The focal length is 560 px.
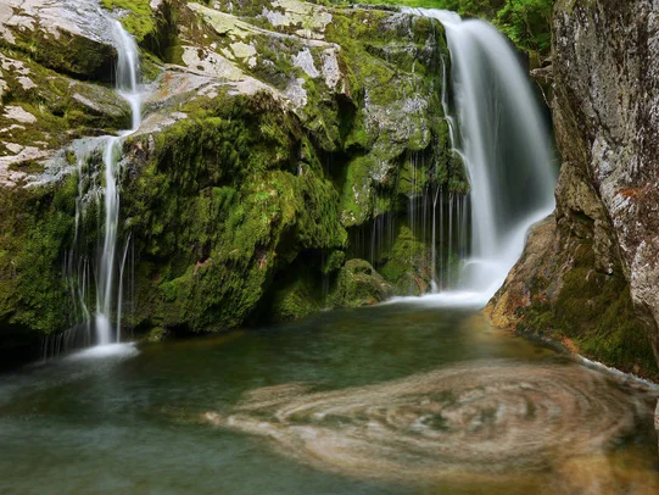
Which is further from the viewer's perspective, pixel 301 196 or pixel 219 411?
pixel 301 196

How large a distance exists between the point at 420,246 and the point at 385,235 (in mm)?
992

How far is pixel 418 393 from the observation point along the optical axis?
6.01 m

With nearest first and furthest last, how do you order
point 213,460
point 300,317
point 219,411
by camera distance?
point 213,460 < point 219,411 < point 300,317

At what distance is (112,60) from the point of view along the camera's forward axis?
10173 mm

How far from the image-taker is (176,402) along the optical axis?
19.7 feet

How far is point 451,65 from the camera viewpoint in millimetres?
15671

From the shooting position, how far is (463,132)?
15.3 m

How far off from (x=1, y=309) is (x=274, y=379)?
3.40 meters

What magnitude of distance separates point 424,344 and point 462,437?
347cm

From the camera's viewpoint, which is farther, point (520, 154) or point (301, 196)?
point (520, 154)

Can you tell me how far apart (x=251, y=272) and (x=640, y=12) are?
7067 millimetres

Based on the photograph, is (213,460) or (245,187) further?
(245,187)

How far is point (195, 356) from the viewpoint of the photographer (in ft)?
25.8

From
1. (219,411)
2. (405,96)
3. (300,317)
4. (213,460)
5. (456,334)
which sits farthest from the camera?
(405,96)

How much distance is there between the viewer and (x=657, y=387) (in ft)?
18.8

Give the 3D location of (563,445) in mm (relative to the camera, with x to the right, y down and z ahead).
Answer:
(1893, 1602, 4509)

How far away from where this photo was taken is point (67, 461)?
4608 millimetres

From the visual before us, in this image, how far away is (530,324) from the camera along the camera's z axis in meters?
8.45

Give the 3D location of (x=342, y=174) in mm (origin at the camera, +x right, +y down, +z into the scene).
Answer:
(328, -1767, 13653)

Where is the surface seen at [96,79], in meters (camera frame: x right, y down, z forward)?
(-4.13, -2.98, 10.00)

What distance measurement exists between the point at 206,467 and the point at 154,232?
4911 mm

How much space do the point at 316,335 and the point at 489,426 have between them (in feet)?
14.7
